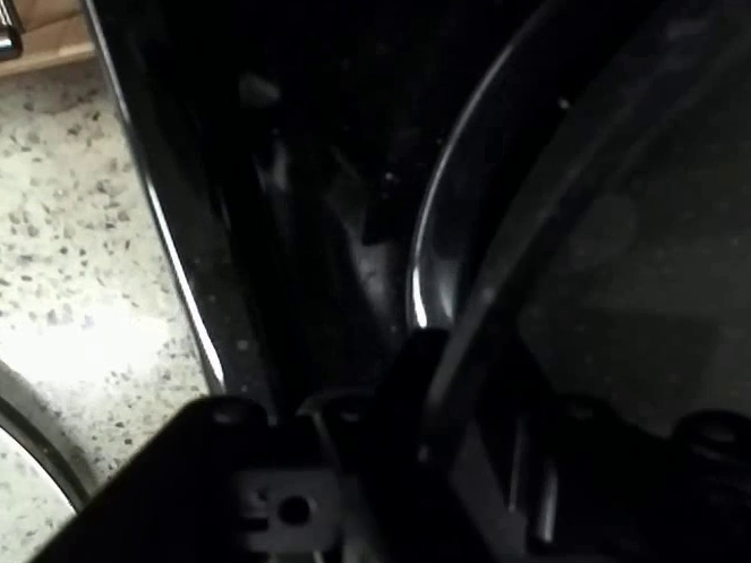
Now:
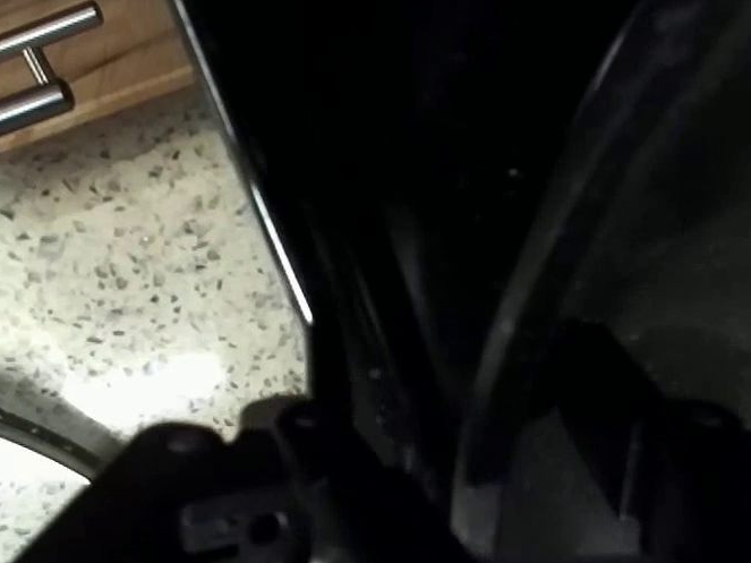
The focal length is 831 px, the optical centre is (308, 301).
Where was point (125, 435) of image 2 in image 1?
[25, 376]
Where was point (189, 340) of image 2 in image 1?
[94, 294]
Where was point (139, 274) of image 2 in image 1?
[51, 225]
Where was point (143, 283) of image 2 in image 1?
[53, 234]
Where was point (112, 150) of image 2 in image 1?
[36, 103]
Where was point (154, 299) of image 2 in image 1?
[63, 250]
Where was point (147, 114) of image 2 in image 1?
[74, 75]
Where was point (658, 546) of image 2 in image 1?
on the gripper
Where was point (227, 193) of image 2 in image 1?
hidden
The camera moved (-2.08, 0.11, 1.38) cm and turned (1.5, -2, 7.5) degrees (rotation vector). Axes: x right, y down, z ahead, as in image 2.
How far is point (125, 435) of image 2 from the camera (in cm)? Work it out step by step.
Match in image 1: (25, 376)
Lens distortion: small
With the camera's turn undone = (25, 376) rotated by (-1.5, 2, -7.5) degrees = (70, 431)
Parallax in x = 70 - 125 = -55 px
Pixels from centre = 70 - 308 = -238 px
Depth = (focal length * move right - pixels from centre * move ahead) / parallax = (831 * (-2.08) - (-238) * 1.38) / (-55) = (-1728.48 - (-328.44)) / (-55) = -1400.04 / (-55) = 25.5 cm
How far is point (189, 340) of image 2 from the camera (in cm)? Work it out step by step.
Match in image 1: (94, 294)
Lens distortion: small
With the camera's turn undone = (94, 294) rotated by (-1.5, 2, -7.5) degrees = (127, 342)
Parallax in x = 127 - 189 = -62 px
Pixels from centre = 127 - 308 = -181 px
Depth = (focal length * move right - pixels from centre * move ahead) / parallax = (831 * (-2.08) - (-181) * 1.38) / (-62) = (-1728.48 - (-249.78)) / (-62) = -1478.7 / (-62) = 23.9 cm
